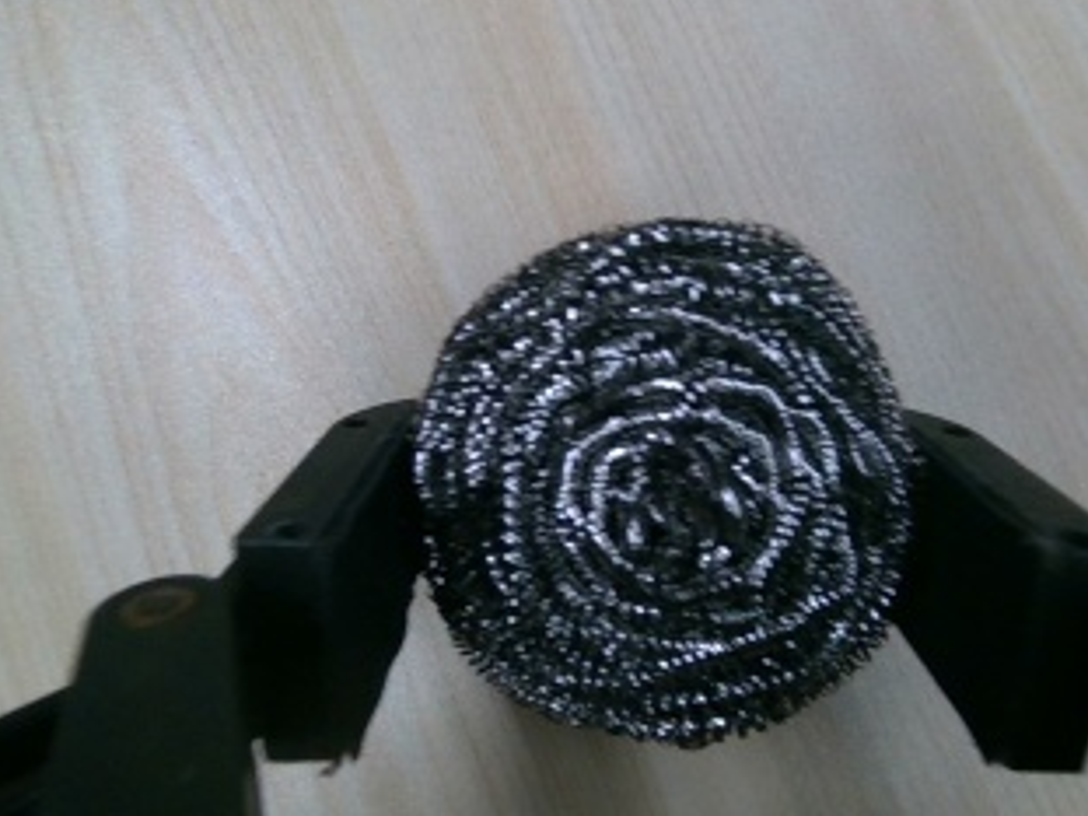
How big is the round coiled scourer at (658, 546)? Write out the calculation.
Actual size ≈ 5.2 cm
Edge pixels: (649, 735), (674, 221)
Size in pixels = √((674 - 649)² + (735 - 221)²) = 515 px
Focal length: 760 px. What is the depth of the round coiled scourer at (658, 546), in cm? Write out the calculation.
Depth = focal length × actual size / size in pixels = 760 × 5.2 / 515 = 7.7 cm
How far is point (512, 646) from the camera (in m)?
0.078
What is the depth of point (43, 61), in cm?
12.0
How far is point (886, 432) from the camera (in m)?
0.077
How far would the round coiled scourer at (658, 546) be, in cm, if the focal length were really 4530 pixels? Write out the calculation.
Depth = focal length × actual size / size in pixels = 4530 × 5.2 / 515 = 45.7 cm
